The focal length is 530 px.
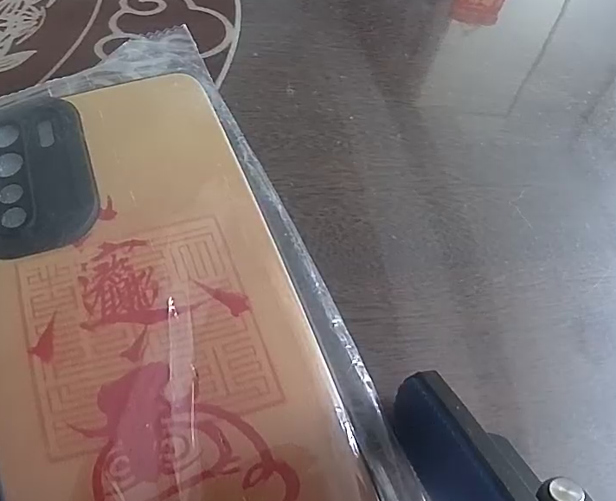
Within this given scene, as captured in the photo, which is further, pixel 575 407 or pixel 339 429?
pixel 575 407

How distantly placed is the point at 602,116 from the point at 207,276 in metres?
0.227

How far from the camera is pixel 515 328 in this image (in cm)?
15.9

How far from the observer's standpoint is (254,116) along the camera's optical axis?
0.596 ft

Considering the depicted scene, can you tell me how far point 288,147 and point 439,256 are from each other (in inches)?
2.41

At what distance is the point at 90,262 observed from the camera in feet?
0.349

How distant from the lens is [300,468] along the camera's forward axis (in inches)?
3.71

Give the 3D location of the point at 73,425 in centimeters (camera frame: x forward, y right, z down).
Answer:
(8.9, -4.2, 3.3)

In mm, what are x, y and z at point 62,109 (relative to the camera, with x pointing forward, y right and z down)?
(127, -64, -38)

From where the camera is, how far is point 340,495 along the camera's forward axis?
0.093m

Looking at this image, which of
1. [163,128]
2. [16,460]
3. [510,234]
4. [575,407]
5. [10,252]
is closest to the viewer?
[16,460]

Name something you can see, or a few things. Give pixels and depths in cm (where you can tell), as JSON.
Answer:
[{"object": "clear bag", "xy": [142, 61]}, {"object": "phone case", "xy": [183, 408], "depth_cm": 9.5}]

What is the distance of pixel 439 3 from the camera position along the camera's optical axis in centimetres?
25.6

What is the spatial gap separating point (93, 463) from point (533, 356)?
129mm

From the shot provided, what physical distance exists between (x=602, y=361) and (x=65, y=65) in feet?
0.727

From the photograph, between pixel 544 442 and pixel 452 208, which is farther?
pixel 452 208

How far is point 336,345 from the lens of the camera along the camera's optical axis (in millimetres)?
113

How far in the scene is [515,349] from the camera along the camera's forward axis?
0.156m
